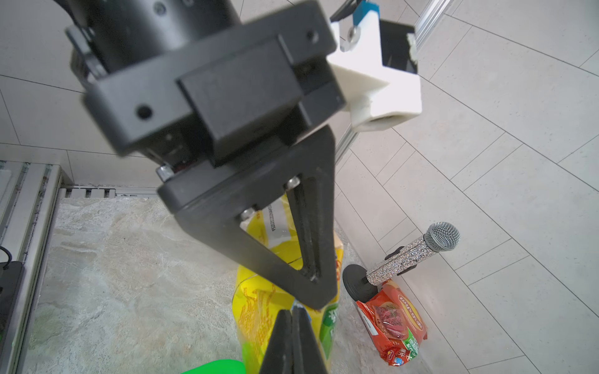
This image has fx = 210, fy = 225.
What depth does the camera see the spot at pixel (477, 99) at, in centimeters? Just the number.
47.6
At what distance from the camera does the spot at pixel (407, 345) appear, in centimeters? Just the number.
43.8
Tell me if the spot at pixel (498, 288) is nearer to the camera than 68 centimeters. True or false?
True.
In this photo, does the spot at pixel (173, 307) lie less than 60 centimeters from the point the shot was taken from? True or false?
True.
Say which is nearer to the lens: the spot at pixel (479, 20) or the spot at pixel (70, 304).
spot at pixel (70, 304)
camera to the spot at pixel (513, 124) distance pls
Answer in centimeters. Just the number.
43.0
